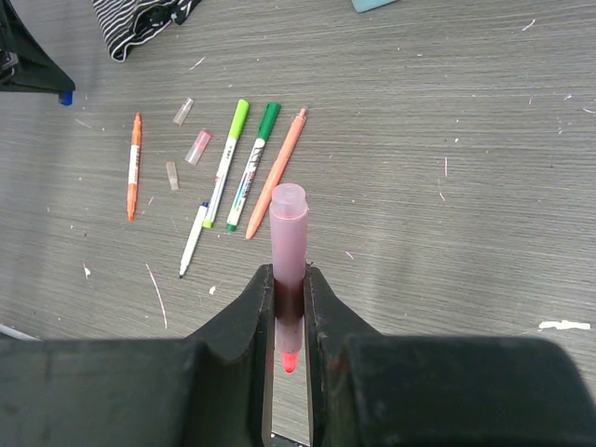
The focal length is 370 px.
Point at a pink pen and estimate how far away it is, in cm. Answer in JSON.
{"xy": [289, 209], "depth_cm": 10.5}
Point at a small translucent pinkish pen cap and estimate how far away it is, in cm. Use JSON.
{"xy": [201, 142], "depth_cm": 41.1}
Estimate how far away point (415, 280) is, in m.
0.312
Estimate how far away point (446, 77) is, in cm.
32.6
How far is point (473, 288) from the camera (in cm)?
29.4
